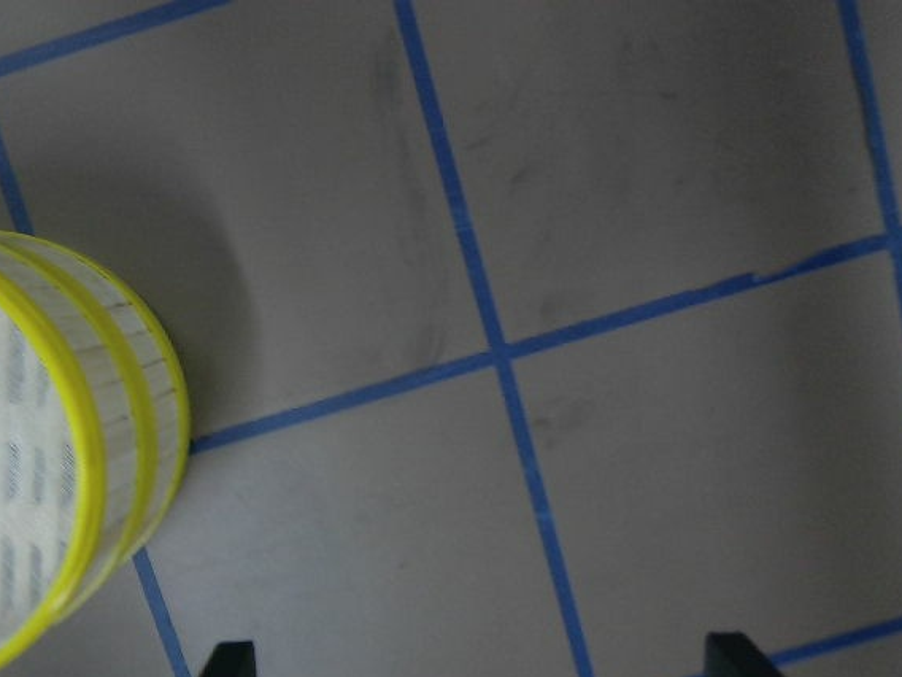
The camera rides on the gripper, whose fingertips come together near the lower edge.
Question: Tell me how far the end effector's fingertips are from the steamer at column 3, row 493. Use mm. A rough figure will do. Answer in JSON.
Answer: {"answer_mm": 278}

